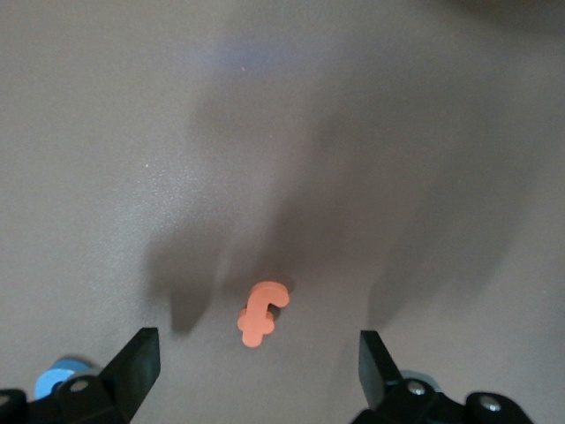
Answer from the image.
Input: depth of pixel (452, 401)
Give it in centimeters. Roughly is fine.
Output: around 11 centimeters
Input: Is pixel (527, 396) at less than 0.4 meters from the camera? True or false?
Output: true
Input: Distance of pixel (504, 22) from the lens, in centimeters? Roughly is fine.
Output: around 14 centimeters
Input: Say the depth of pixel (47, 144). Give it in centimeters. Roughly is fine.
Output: around 15 centimeters
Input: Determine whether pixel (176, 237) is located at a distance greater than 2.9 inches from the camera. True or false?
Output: true
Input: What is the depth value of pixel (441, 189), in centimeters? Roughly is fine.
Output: around 15 centimeters
